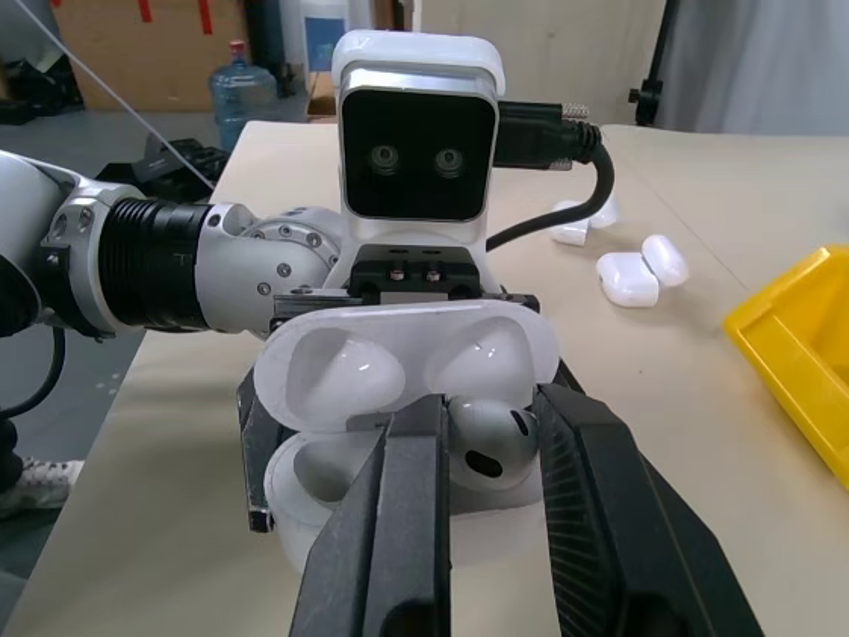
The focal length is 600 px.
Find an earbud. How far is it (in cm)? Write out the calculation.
Pixel: (492, 438)
Edge pixels: (493, 400), (493, 490)
Size in pixels = 490 - 400 = 90 px
True size ≈ 1.6 cm
Depth = focal length · true size / size in pixels = 600 · 1.6 / 90 = 10.7 cm
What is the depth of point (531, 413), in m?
0.105
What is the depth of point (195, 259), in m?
0.241
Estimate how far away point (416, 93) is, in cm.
14.9
